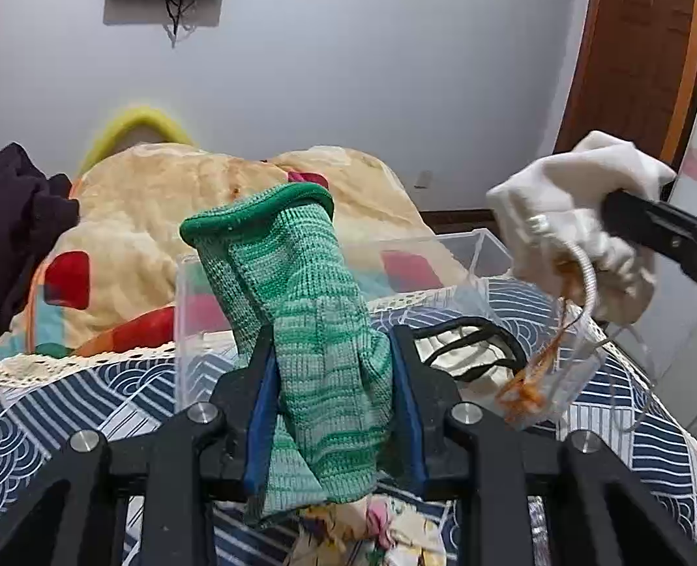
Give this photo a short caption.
Gripper holding a green knitted item
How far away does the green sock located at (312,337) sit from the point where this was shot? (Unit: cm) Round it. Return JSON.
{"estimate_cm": 10}
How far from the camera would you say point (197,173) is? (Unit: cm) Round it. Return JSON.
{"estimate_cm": 66}
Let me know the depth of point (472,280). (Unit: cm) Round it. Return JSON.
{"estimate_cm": 36}
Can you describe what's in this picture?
A black gripper holds a green knitted item over a patterned cloth with a clear plastic box, while another dark gripper at the right holds a whitish cloth bag with a cord.
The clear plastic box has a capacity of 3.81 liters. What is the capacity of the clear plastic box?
3.81 liters
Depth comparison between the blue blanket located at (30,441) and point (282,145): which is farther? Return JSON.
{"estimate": "point (282,145)"}
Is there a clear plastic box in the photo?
Yes, behind the gripper.
